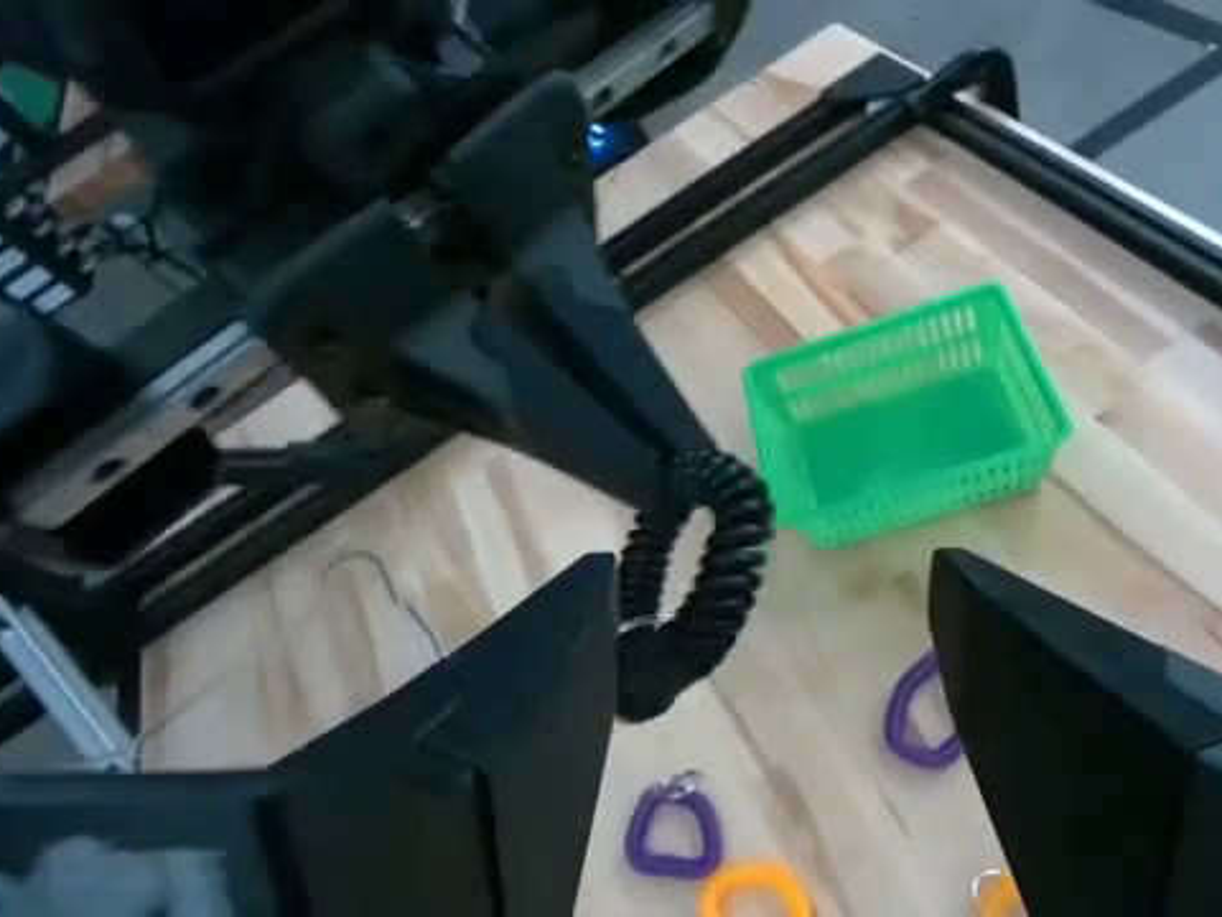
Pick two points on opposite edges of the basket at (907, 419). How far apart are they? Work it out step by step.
Physical size ~ 11.7 cm
Opposite edges: (873, 322), (940, 517)
Size in the image = sqrt((940 - 873)**2 + (517 - 322)**2) = 206 px
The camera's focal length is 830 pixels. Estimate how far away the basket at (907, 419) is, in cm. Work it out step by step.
Distance from the camera = focal length * physical size / size in the image = 830 * 11.7 / 206 = 47.1 cm
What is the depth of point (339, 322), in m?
0.133
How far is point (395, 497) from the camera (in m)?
0.619
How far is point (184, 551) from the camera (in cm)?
64.1
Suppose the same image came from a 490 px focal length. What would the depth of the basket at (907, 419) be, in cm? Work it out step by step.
Distance from the camera = focal length * physical size / size in the image = 490 * 11.7 / 206 = 27.8 cm
